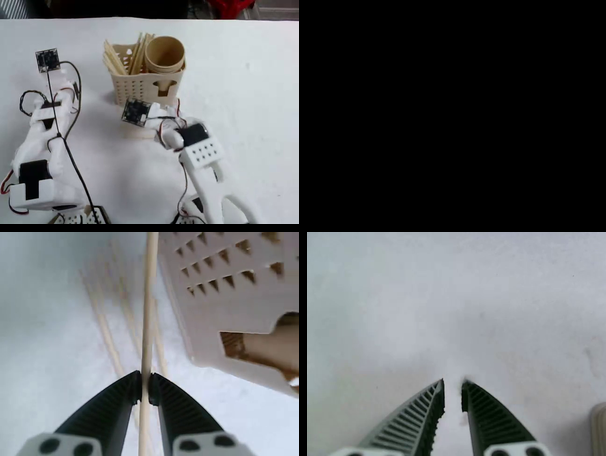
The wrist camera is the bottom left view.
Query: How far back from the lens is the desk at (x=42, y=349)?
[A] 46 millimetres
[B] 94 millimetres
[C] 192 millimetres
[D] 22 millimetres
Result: [C]
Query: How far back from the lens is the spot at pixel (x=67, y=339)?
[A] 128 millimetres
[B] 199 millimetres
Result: [B]
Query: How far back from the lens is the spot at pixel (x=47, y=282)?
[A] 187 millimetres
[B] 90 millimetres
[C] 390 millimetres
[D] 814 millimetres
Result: [A]
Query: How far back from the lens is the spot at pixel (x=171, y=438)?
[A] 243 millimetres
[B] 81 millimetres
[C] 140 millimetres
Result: [B]
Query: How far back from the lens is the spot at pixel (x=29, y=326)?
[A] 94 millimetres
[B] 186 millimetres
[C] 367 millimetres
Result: [B]
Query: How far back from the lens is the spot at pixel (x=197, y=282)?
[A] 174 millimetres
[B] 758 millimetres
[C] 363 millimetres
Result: [A]
